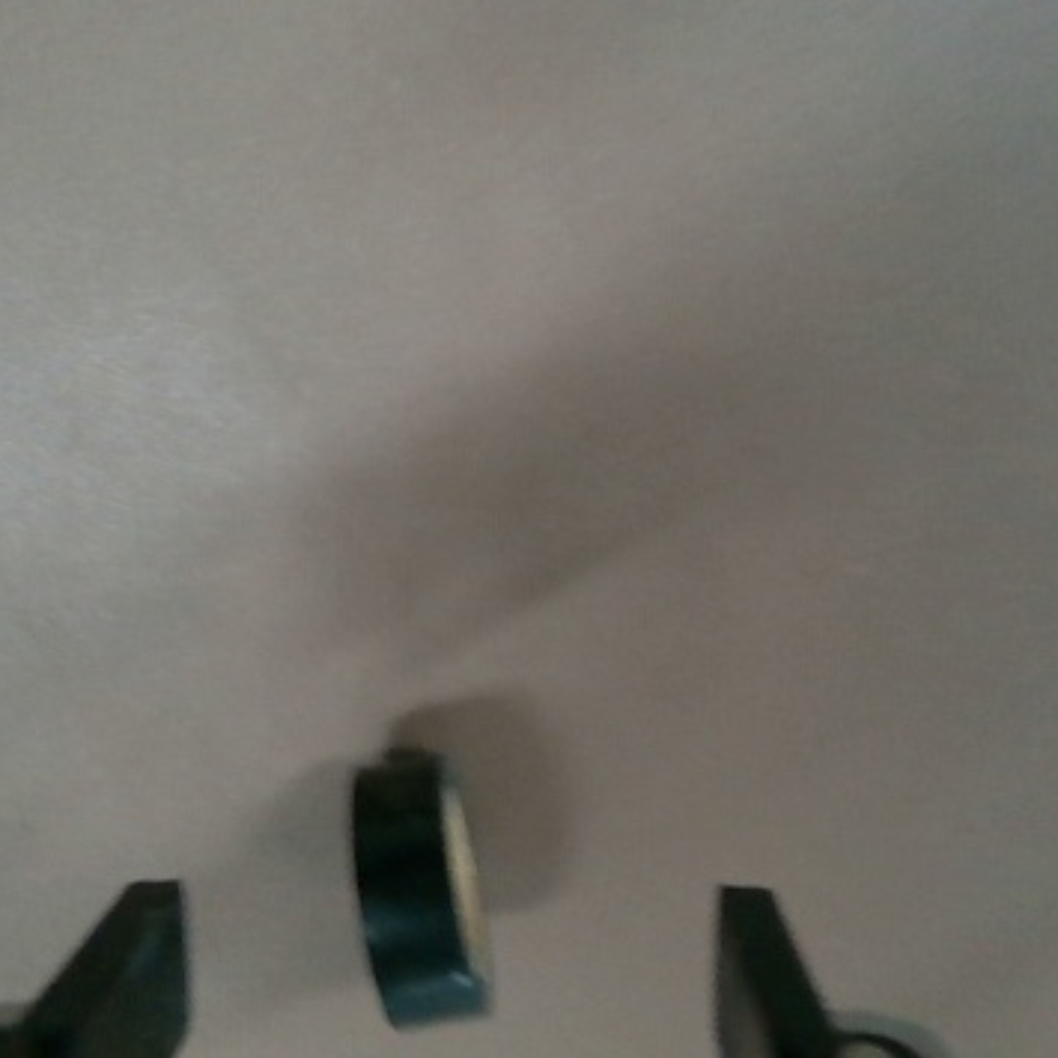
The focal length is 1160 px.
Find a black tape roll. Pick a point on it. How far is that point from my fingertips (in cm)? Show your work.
Where the fingertips would meet: pixel (449, 982), depth ≈ 16.4 cm
Black tape roll: pixel (421, 889), depth ≈ 21.8 cm
Forward = object depth − fingertip depth = 21.8 − 16.4 = 5.4 cm
Right of the fingertips ≈ -0.9 cm
Down from the fingertips ≈ 0.3 cm
Distance = √(forward² + right² + down²) = √(5.4² + (-0.9)² + 0.3²) = 5.5 cm
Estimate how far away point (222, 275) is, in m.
0.226
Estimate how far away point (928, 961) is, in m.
0.277
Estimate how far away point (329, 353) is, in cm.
23.2
